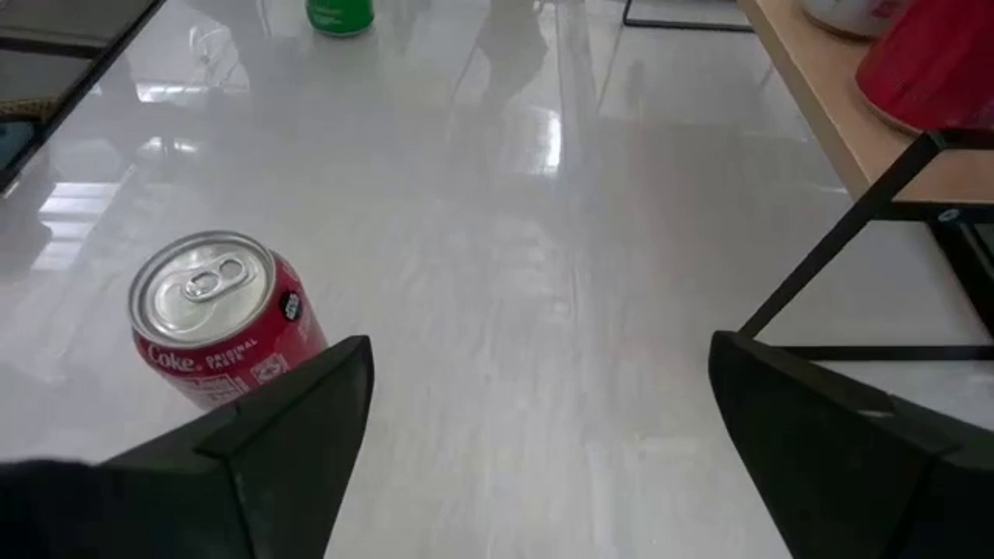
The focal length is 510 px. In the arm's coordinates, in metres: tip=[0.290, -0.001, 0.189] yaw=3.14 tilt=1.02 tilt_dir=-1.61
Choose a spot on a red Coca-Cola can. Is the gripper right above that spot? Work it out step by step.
Red Coca-Cola can: pixel (225, 328)
Spot straight below the gripper: (492, 545)
Gap right in the image ~ -0.107 m
Gap up in the image ~ 0.049 m
Image right, in the arm's axes = (cos(yaw), sin(yaw)) = (cos(3.14), sin(3.14)) = (-1.000, 0.002)
Image up, in the arm's axes = (-sin(yaw), cos(yaw)) = (-0.002, -1.000)
Move = gap right * image right + gap up * image up = -0.107 * (-1.000, 0.002) + 0.049 * (-0.002, -1.000) = (0.107, -0.049) m
Target = tip + move = (0.290, -0.001) + (0.107, -0.049) = (0.397, -0.050) m
Distance to move = sqrt(0.107**2 + (-0.049)**2) = 0.118 m
Lined up (within 0.02 m)? 0.118 >= 0.02, so no
